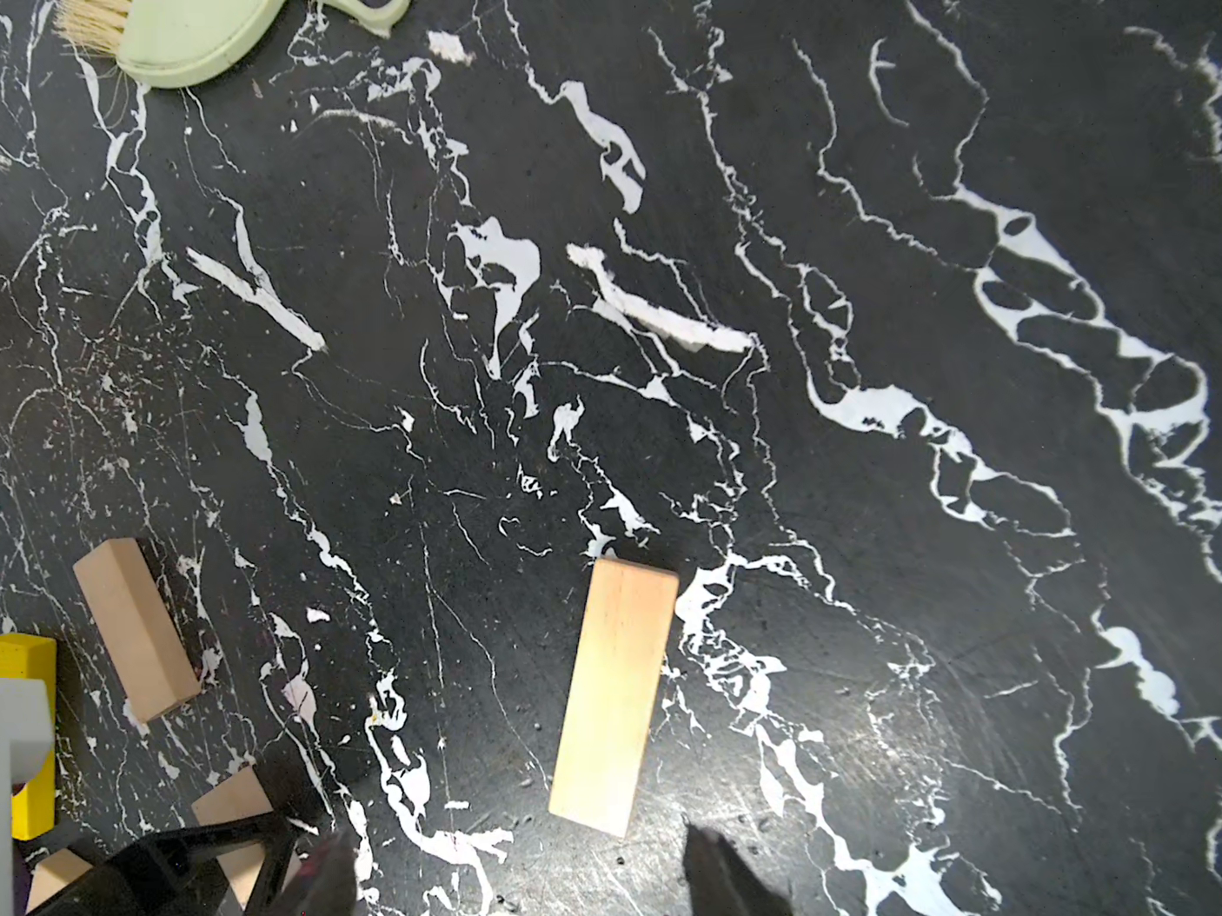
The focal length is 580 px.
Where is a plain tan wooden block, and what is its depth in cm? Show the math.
Location: (629, 599)
Edges: (584, 824), (638, 565)
Span in the image = sqrt((638 - 584)^2 + (824 - 565)^2) = 265 px
Real span ≈ 9.0 cm
Depth = focal length * real span / span in the image = 580 * 9.0 / 265 = 19.7 cm
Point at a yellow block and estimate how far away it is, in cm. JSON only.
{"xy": [21, 657], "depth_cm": 27.8}
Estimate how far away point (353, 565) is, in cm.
24.7
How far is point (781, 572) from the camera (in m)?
0.204
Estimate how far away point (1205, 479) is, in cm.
17.3
